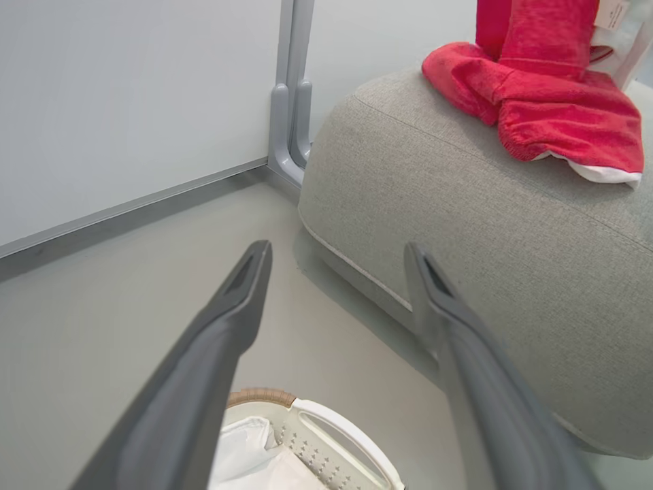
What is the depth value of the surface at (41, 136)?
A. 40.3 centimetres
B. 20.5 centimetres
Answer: A
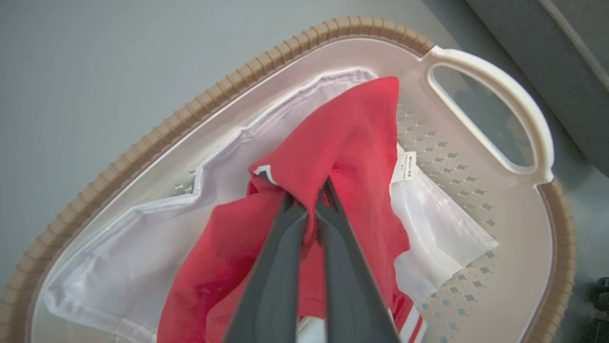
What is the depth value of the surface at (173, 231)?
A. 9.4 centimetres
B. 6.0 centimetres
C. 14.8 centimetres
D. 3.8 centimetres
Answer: C
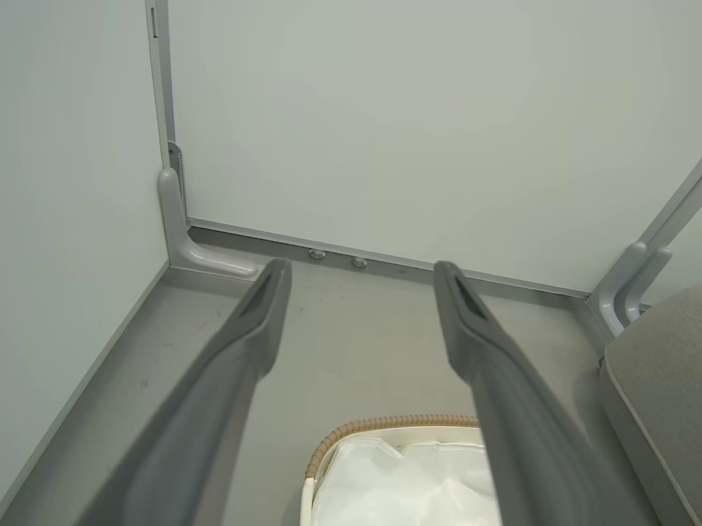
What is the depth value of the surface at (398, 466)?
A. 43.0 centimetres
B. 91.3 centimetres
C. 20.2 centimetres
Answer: A
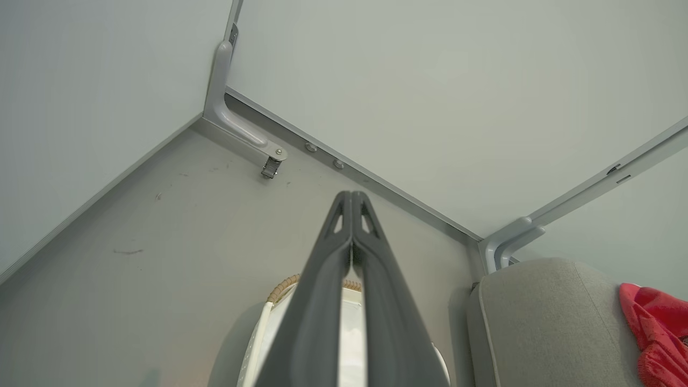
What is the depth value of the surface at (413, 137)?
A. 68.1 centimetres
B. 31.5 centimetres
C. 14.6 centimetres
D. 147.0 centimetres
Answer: A
